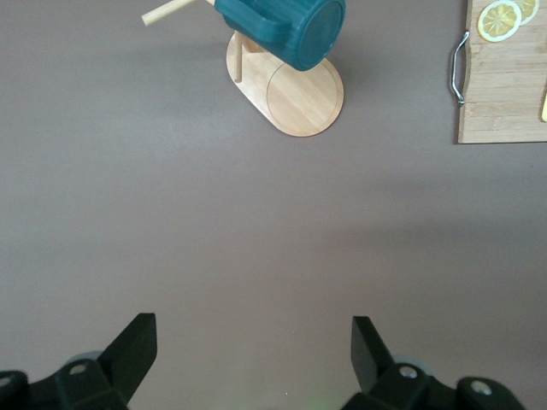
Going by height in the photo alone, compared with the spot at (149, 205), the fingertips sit lower.
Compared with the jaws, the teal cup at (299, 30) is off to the right.
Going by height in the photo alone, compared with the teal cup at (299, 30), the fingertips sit lower.
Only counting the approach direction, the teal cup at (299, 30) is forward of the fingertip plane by 5.5 in.
